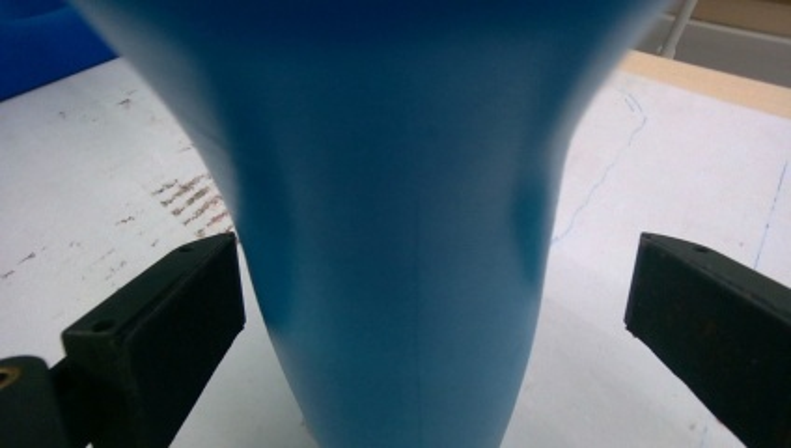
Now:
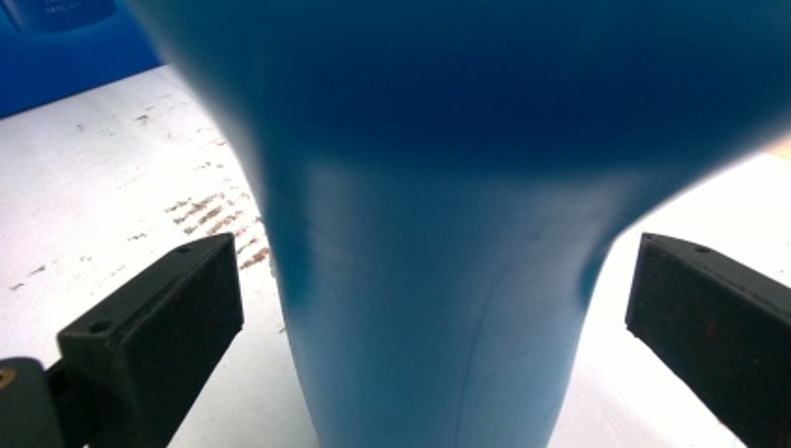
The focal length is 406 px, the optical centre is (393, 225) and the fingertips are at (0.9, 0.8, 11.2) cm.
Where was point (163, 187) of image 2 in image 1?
[149, 170]
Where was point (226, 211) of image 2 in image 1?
[213, 191]
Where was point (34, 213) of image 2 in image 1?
[21, 201]
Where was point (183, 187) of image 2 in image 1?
[169, 169]
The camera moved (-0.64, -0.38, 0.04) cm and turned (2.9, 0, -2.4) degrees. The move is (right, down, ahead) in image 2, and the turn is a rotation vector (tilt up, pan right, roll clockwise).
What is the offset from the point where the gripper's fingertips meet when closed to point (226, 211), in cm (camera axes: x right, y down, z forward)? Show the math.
Match in image 1: (213, 191)
Lens distortion: small
With the camera's turn undone = (213, 191) rotated by (-2.9, 0, 2.4) degrees = (215, 204)
Disparity in x = 215 - 226 = -11 px
Pixels from centre = 215 - 393 = -178 px
Depth = (focal length * move right - pixels from centre * move ahead) / disparity = (406 * (-0.64) - (-178) * 0.04) / (-11) = (-259.84 - (-7.12)) / (-11) = -252.72 / (-11) = 23.0 cm
Right of the camera = (x - centre x) * depth / focal length = (226 - 393) * 23.0 / 406 = -9.5 cm
Down from the camera = (y - centre y) * depth / focal length = (211 - 225) * 23.0 / 406 = -0.8 cm
From the fingertips = (right, down, depth) - fingertips = (-9.5, -0.8, 23.0) - (0.9, 0.8, 11.2) = (-10.4, -1.6, 11.8) cm
Between the fingers? no
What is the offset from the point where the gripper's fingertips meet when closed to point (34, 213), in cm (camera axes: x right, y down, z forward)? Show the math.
Match in image 1: (21, 201)
Lens distortion: small
With the camera's turn undone = (21, 201) rotated by (-2.9, 0, 2.4) degrees = (23, 206)
Disparity in x = 23 - 34 = -11 px
Pixels from centre = 23 - 393 = -370 px
Depth = (focal length * move right - pixels from centre * move ahead) / disparity = (406 * (-0.64) - (-370) * 0.04) / (-11) = (-259.84 - (-14.8)) / (-11) = -245.04 / (-11) = 22.3 cm
Right of the camera: about -20.0 cm
Down from the camera: about -0.6 cm
From the fingertips = (right, down, depth) - fingertips = (-20.0, -0.6, 22.3) - (0.9, 0.8, 11.2) = (-20.9, -1.4, 11.1) cm
Between the fingers? no
